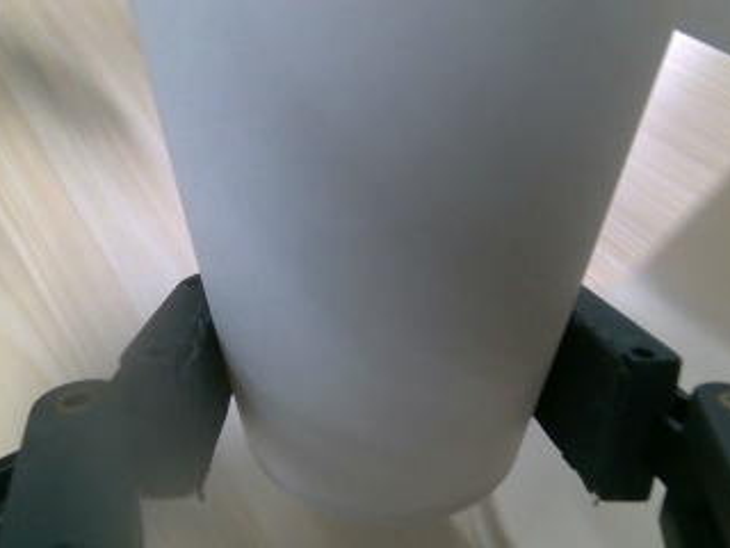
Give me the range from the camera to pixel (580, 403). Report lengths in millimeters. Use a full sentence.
Pixel (580, 403) appears at a camera distance of 79 millimeters.
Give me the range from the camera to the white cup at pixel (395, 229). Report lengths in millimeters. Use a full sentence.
The white cup at pixel (395, 229) appears at a camera distance of 48 millimeters.
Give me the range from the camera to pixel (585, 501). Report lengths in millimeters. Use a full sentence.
Pixel (585, 501) appears at a camera distance of 132 millimeters.
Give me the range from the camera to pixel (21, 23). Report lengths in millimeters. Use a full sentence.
Pixel (21, 23) appears at a camera distance of 245 millimeters.
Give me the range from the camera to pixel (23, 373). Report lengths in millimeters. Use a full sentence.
Pixel (23, 373) appears at a camera distance of 127 millimeters.
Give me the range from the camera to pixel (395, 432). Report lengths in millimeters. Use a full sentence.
Pixel (395, 432) appears at a camera distance of 69 millimeters.
